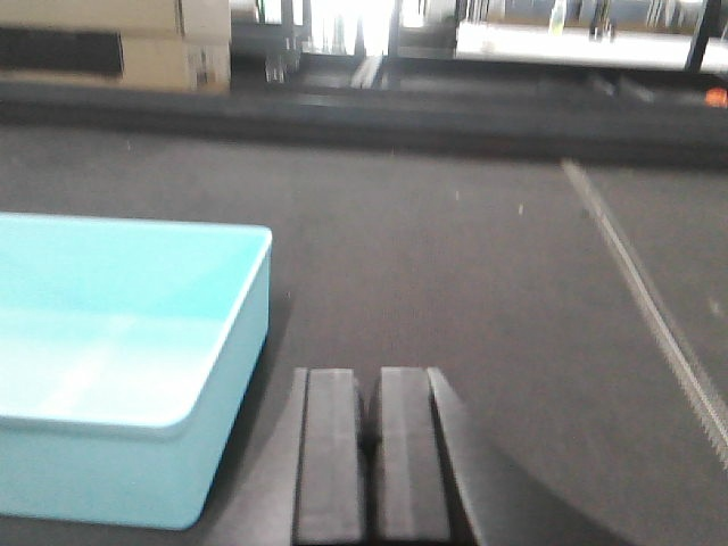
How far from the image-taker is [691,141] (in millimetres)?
948

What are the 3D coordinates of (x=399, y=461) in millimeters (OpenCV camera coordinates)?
(6, 32, 87)

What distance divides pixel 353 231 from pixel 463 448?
64.4 cm

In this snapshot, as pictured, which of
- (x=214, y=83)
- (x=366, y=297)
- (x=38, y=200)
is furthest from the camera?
(x=214, y=83)

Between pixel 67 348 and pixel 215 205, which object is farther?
pixel 215 205

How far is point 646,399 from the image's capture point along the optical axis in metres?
0.480

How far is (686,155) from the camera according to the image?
95.9 cm

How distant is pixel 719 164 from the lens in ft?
3.158

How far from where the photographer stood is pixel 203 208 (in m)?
0.762

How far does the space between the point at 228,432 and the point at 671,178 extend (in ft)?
2.714

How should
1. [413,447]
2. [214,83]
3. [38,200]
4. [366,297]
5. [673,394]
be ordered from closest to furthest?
[413,447]
[673,394]
[366,297]
[38,200]
[214,83]

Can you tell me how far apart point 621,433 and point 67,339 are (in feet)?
1.586

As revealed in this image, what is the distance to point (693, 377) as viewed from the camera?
504mm

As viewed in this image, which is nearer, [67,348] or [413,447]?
[413,447]

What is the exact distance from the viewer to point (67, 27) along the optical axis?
0.913 meters

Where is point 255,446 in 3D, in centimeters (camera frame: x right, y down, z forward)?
(-8.0, 14.3, 42.1)

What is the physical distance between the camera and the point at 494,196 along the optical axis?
32.91 inches

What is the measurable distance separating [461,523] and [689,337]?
57.4 centimetres

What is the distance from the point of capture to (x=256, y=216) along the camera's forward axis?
2.460 ft

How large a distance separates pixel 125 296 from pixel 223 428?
200 millimetres

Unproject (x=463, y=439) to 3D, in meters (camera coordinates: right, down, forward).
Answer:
(0.016, 0.029, 0.089)

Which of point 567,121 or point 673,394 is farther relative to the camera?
point 567,121

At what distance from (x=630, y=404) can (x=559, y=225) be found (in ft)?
1.103
